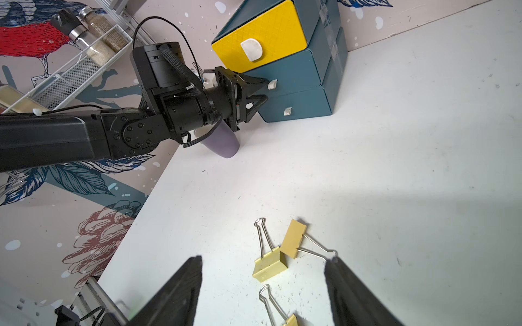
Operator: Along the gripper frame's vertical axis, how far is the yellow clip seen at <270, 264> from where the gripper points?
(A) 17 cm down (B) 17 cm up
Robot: (A) 17 cm down
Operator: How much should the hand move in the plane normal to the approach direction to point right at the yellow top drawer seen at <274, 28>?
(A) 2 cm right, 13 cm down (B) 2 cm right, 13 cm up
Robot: (B) 2 cm right, 13 cm up
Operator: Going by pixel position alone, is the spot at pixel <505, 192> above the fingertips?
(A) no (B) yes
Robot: (B) yes
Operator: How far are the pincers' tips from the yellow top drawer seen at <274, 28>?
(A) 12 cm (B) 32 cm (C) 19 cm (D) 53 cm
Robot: (B) 32 cm
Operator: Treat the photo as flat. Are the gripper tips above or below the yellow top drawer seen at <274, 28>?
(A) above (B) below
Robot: (B) below
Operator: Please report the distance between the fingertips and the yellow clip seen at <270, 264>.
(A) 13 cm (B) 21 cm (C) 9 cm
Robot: (B) 21 cm
